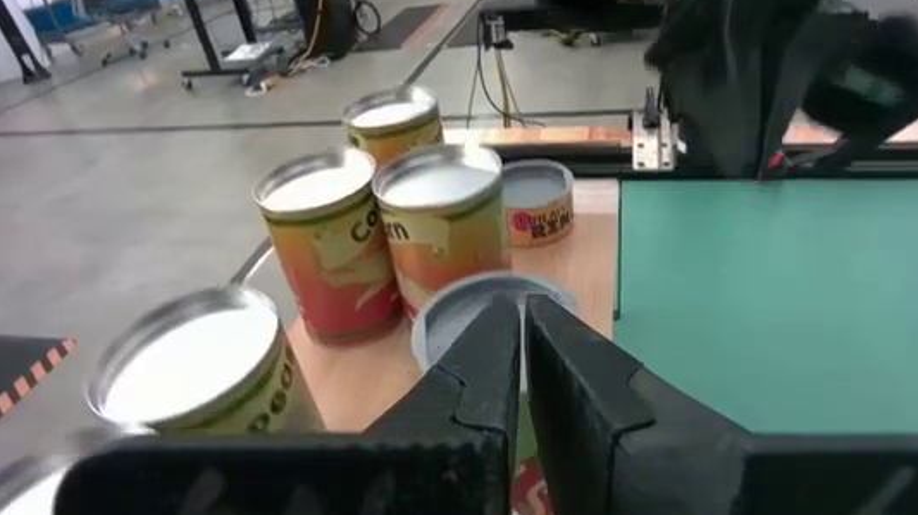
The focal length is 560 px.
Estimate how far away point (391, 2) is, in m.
5.267
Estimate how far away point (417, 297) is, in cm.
29.7
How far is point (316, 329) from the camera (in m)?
0.325
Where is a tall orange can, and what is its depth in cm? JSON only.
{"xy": [440, 186], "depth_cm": 27.9}
